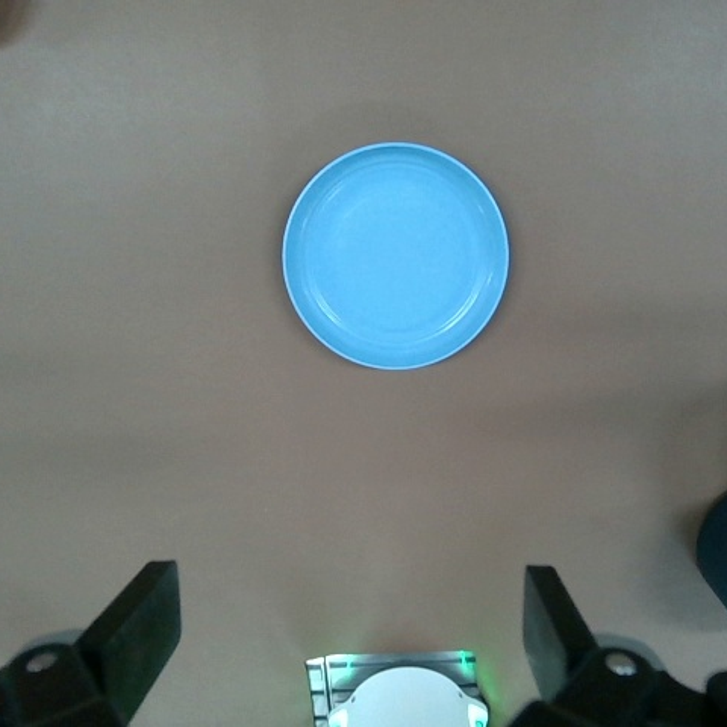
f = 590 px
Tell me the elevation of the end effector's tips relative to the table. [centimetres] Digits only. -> 40.1
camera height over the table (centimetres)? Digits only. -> 54.1
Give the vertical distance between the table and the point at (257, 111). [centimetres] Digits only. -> 0.0
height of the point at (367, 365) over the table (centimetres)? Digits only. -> 1.8
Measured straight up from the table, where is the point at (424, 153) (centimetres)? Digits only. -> 1.6
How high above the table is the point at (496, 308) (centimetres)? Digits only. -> 1.5
